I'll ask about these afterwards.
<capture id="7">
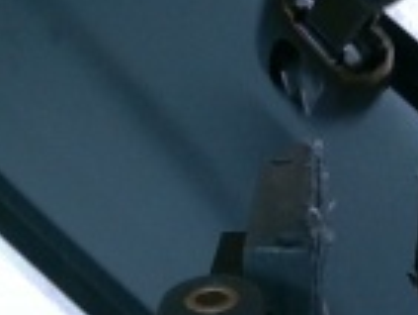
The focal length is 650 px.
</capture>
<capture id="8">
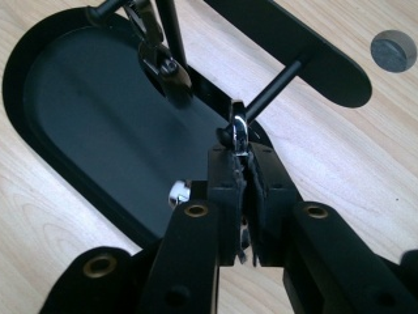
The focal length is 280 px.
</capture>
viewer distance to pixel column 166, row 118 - 29.1 cm
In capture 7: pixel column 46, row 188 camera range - 27.3 cm
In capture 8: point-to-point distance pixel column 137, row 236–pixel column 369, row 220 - 22.2 cm
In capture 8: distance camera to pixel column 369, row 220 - 26.9 cm
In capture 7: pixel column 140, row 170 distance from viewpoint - 26.9 cm
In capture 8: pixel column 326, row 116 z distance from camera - 28.7 cm
